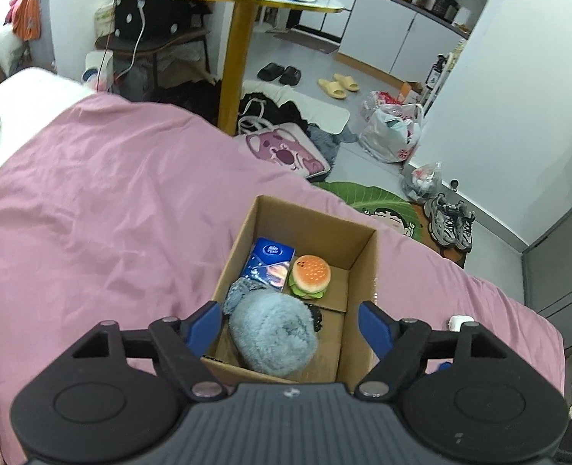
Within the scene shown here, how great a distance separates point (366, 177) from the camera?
1197mm

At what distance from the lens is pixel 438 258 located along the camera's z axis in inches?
16.79

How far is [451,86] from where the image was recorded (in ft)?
3.067

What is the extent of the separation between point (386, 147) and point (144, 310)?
1214 mm

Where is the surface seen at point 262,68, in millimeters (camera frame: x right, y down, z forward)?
(-146, -983, 1506)

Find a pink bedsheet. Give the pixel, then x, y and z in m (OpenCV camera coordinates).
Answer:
(102,220), at (-0.259, -0.018, 0.342)

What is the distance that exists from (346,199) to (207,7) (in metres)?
1.050

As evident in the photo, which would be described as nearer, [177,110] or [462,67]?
[177,110]

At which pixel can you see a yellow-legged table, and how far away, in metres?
(236,55), 0.748 metres

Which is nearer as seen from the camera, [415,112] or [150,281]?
[150,281]

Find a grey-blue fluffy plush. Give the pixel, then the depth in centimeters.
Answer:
[273,337], 23.3 centimeters

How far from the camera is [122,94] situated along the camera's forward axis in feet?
3.178

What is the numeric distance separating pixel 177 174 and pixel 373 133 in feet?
3.439

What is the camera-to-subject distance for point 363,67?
1.955 m

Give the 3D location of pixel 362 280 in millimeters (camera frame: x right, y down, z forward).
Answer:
(85, 54, 308)

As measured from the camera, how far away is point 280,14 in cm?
216.9

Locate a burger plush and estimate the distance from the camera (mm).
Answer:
[310,276], 323 mm

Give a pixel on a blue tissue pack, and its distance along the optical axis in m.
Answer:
[270,263], 0.336 m

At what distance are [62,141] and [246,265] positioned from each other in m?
0.452

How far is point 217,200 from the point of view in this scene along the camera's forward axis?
404 mm

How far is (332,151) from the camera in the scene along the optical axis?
1232mm

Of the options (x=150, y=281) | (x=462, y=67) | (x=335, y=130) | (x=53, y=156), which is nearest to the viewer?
(x=150, y=281)

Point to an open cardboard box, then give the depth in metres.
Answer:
[365,266], 0.315 metres
